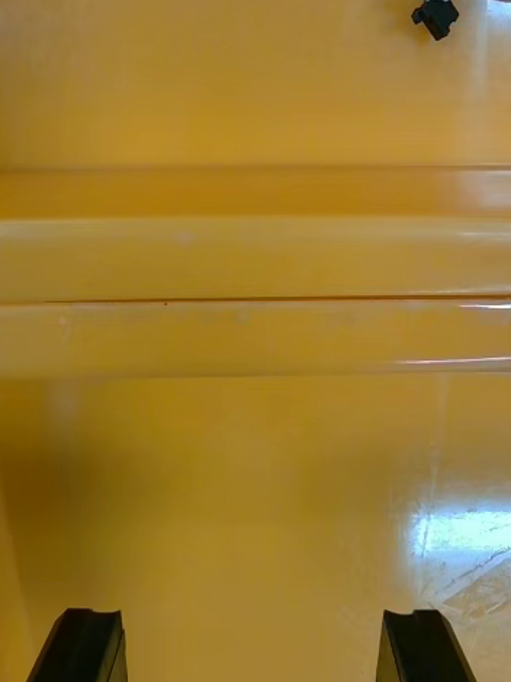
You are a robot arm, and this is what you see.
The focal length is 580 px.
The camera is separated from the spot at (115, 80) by 0.150 m.
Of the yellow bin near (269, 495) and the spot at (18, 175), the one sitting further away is the yellow bin near (269, 495).
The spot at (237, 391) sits 0.181 m from the camera.
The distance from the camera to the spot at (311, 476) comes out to 0.192 m.
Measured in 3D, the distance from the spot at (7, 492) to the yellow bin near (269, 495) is 0.084 m.
